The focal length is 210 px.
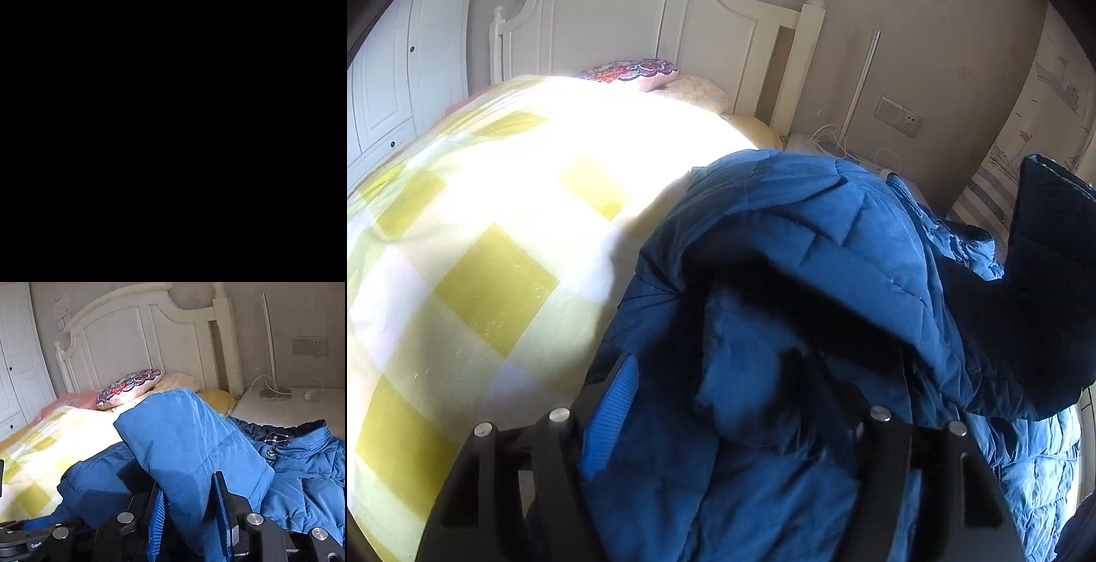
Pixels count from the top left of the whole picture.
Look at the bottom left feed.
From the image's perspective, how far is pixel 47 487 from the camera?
344 millimetres

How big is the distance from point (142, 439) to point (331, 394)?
36.84 inches

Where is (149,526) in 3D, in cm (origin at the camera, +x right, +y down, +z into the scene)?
(-0.9, 4.0, 7.5)

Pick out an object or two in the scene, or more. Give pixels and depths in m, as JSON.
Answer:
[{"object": "bed", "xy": [83, 439], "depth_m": 0.449}, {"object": "cream pillow", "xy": [180, 382], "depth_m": 1.047}, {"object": "white wooden headboard", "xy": [132, 335], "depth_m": 1.200}]

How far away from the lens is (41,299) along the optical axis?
5.199 ft

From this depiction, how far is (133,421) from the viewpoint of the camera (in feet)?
0.405

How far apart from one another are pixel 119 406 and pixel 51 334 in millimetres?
1424

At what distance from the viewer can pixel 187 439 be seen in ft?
0.416

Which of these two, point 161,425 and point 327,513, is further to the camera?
point 327,513

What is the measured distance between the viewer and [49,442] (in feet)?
1.407

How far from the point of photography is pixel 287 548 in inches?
2.32

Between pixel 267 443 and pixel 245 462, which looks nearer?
pixel 245 462

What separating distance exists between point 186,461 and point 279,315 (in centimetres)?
95.0

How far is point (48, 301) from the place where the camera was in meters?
1.549

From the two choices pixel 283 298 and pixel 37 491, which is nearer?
pixel 37 491

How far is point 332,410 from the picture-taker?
2.046 ft

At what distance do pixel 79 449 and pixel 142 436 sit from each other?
36.1cm

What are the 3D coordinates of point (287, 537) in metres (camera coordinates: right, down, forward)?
(0.043, 0.044, 0.064)
